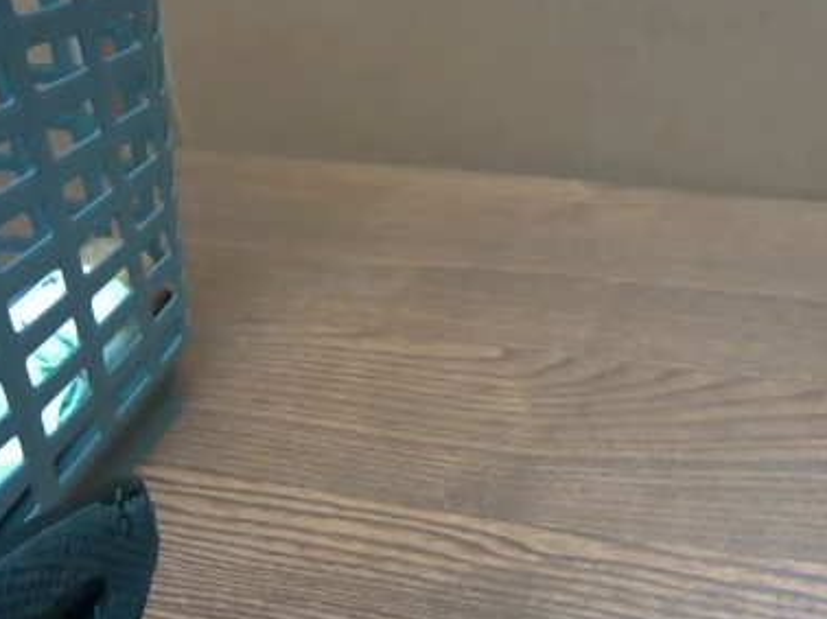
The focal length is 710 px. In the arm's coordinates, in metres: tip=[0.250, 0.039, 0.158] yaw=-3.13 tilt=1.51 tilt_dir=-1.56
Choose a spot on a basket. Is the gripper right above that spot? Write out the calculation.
Basket: at (36, 416)
Where the gripper would land: below the picture
Error right in the picture ≈ -0.158 m
Error up in the picture ≈ 0.114 m
Picture right, in the arm's axes = (cos(yaw), sin(yaw)) = (cos(-3.13), sin(-3.13)) = (-1.000, -0.012)
Picture up, in the arm's axes = (-sin(yaw), cos(yaw)) = (0.012, -1.000)
Move = error right × picture right + error up × picture up = -0.158 × (-1.000, -0.012) + 0.114 × (0.012, -1.000) = (0.159, -0.112) m
Goal = tip + move = (0.250, 0.039) + (0.159, -0.112) = (0.409, -0.073) m
Distance to move = √(0.159² + (-0.112)²) = 0.194 m
Lined up (within 0.02 m)? 0.194 ≥ 0.02, so no
